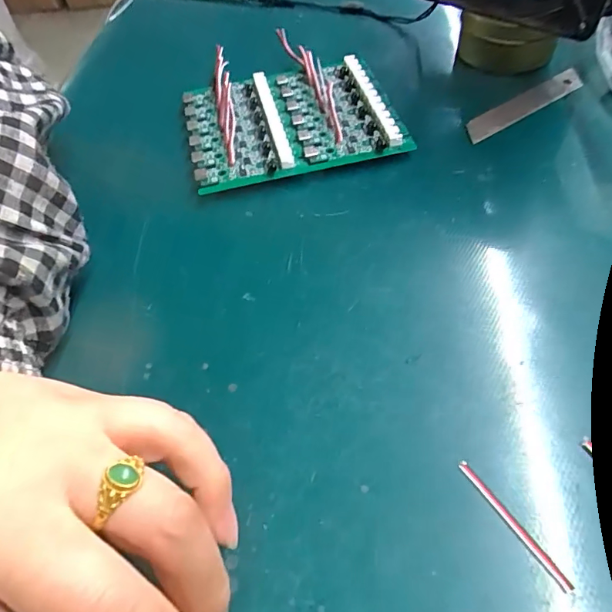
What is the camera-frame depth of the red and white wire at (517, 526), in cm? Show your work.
Edges: (460, 461), (572, 593)
True size across the view: about 5.8 cm
Apparent size = sqrt((572 - 460)^2 + (593 - 461)^2) = 173 px
Focal length: about 470 px
Distance = focal length * true size / apparent size = 470 * 5.8 / 173 = 15.8 cm
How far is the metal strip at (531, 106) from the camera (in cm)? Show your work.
Edges: (467, 134), (579, 76)
True size across the view: about 7.7 cm
Apparent size = sqrt((579 - 467)^2 + (134 - 76)^2) = 126 px
Distance = focal length * true size / apparent size = 470 * 7.7 / 126 = 28.7 cm
